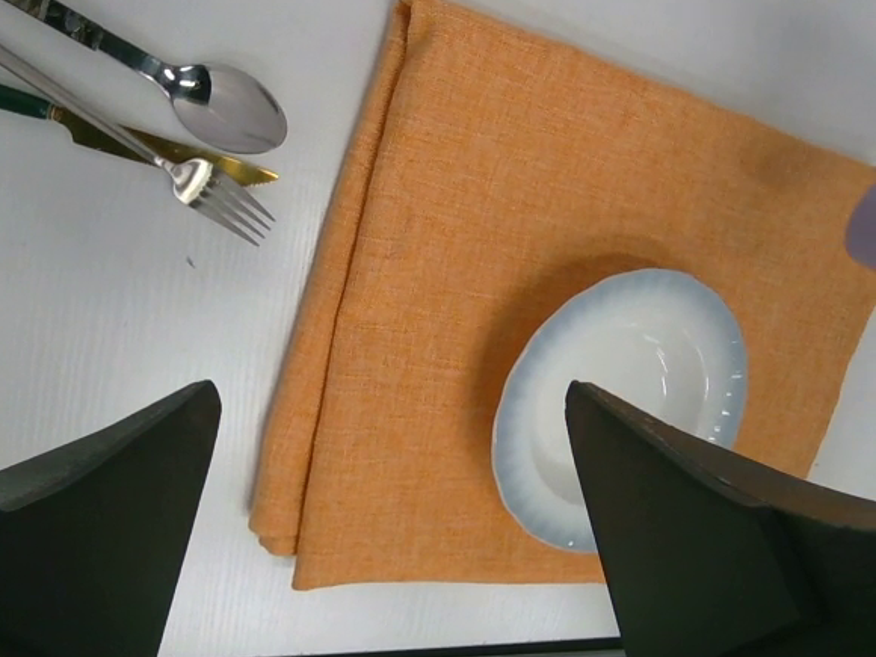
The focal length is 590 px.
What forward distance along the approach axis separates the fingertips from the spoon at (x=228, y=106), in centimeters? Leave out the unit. 19.6
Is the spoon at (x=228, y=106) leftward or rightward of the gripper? left
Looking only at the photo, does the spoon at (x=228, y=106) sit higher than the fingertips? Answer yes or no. Yes
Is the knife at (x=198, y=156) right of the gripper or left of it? left
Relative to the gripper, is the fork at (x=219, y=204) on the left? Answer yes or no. Yes
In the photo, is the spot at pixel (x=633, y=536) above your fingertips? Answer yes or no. No
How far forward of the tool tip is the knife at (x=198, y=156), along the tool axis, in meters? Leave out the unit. 0.190
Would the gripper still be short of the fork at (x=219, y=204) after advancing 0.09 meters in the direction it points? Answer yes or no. Yes
